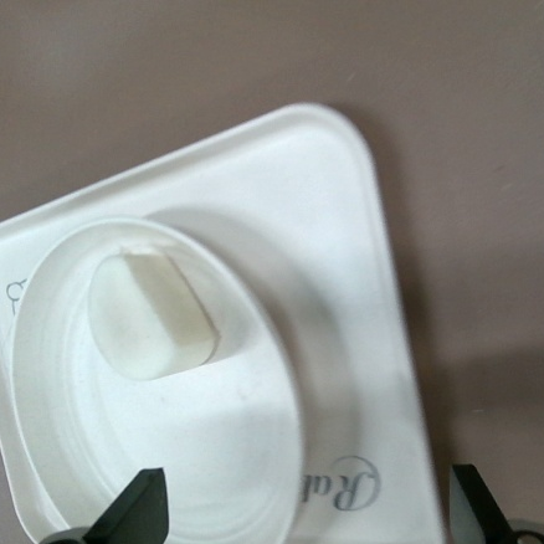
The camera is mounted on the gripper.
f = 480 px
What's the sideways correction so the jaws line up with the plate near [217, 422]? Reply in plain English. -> About 5.4 cm left.
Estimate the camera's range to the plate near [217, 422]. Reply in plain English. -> Its depth is about 25.6 cm.
